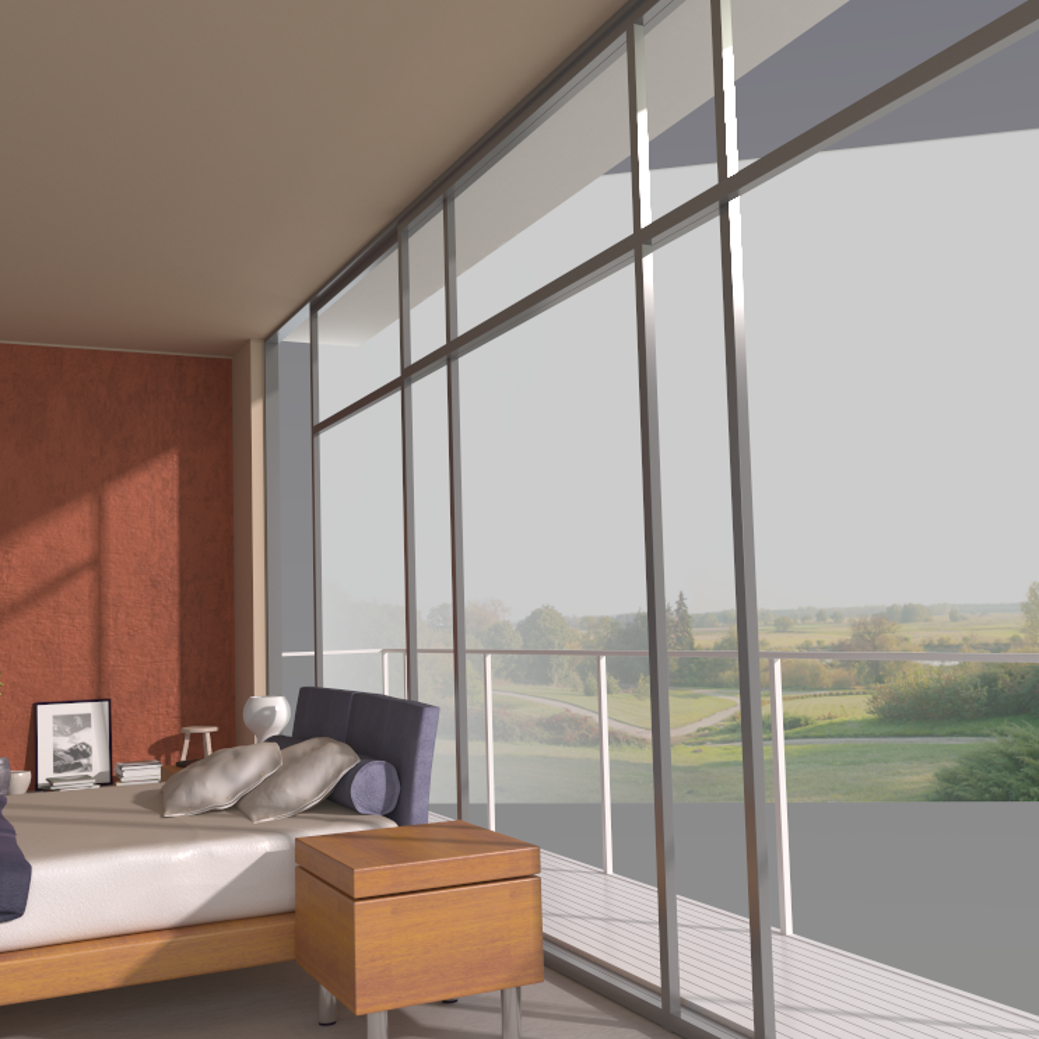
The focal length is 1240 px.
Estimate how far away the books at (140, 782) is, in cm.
781.1
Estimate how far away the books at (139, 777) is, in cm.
783.1
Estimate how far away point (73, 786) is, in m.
7.65
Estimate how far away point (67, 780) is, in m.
7.66
